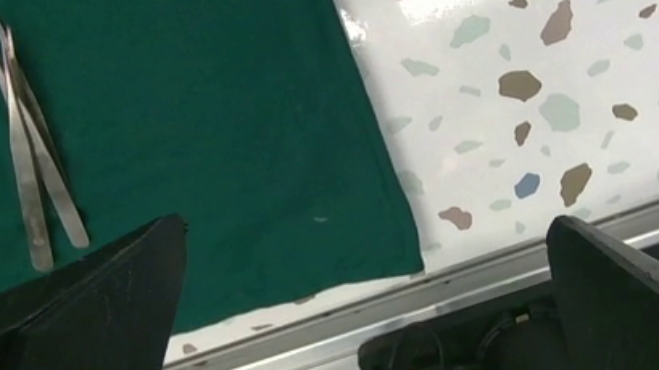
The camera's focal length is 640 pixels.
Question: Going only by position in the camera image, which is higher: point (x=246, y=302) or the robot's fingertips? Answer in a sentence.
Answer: The robot's fingertips are higher in the camera image.

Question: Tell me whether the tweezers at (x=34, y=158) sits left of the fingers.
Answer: Yes

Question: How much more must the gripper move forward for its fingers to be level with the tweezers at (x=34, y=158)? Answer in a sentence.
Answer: Counting only the direction the gripper points, the tweezers at (x=34, y=158) is ahead of the jaw tips by 11 cm.

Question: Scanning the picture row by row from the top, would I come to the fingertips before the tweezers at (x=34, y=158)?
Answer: No.

